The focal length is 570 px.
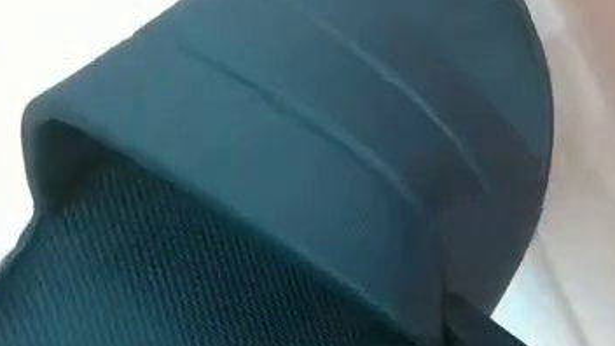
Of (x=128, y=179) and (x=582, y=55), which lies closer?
(x=128, y=179)

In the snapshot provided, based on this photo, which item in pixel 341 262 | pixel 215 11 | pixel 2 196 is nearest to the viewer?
pixel 341 262

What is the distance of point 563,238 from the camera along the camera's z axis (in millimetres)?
155

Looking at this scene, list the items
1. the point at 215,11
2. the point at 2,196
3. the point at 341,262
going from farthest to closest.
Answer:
the point at 2,196
the point at 215,11
the point at 341,262

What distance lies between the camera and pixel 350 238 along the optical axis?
0.091m

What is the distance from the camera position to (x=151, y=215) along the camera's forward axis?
11.9 cm

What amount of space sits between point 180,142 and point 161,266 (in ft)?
0.115

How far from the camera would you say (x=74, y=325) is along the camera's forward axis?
10.9 cm

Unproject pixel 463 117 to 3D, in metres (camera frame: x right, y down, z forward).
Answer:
(0.033, -0.011, 0.118)

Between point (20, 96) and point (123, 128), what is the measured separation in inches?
3.43

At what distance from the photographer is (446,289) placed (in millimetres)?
103

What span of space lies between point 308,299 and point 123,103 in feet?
0.165

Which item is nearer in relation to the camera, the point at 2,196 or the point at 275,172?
the point at 275,172

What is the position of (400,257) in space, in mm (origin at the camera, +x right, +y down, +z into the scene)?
(16, 14, 94)

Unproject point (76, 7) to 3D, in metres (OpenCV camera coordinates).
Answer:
(-0.064, -0.046, 0.172)

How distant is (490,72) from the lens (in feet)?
0.449

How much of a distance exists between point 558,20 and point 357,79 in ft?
0.343

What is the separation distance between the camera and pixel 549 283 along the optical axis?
0.151 meters

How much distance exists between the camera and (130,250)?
117 millimetres

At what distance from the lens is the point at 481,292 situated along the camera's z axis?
4.42 inches

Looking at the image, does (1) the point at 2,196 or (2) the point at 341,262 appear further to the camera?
(1) the point at 2,196

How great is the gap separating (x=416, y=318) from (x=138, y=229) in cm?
6.1

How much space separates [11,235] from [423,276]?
10.9 cm
